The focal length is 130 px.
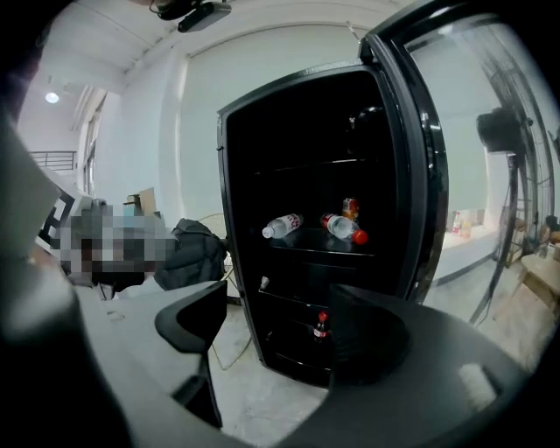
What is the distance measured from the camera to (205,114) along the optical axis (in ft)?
2.818

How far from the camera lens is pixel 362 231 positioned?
0.863 feet

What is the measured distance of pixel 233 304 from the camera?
0.938m

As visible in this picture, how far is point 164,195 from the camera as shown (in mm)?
893

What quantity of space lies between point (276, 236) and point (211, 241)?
39.3 centimetres

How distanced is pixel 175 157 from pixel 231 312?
1.378 metres

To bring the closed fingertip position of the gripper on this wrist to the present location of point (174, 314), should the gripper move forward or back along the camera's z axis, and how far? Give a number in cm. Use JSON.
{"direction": "back", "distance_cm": 6.8}

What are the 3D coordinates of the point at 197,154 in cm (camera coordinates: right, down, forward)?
(-66.6, -54.9, 94.4)

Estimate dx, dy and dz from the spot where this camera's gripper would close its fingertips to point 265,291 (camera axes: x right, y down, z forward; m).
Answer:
(-0.029, 0.168, 0.271)

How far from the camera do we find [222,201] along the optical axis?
0.310 m

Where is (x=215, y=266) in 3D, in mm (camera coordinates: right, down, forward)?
(-283, 214, 561)

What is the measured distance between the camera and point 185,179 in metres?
1.009

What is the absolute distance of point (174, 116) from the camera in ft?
2.748

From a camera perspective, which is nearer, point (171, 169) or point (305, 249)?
point (305, 249)

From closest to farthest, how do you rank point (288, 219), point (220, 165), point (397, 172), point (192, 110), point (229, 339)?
point (397, 172) < point (220, 165) < point (288, 219) < point (229, 339) < point (192, 110)

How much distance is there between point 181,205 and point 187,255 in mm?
746

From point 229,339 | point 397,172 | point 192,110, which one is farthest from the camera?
point 192,110

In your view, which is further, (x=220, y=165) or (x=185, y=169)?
(x=185, y=169)

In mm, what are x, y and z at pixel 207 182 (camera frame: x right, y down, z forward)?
(-560, -305, 980)

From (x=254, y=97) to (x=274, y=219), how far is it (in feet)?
1.167

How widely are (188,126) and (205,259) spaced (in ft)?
3.816

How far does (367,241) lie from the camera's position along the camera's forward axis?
26.7 centimetres

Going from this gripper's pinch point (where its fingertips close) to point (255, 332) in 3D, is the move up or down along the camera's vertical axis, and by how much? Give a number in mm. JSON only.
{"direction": "down", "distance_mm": 338}

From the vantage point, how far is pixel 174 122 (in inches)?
33.60

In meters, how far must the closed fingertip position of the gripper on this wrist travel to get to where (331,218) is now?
0.341

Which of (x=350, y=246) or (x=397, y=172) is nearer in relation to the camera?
(x=397, y=172)

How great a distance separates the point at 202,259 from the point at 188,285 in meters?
0.133
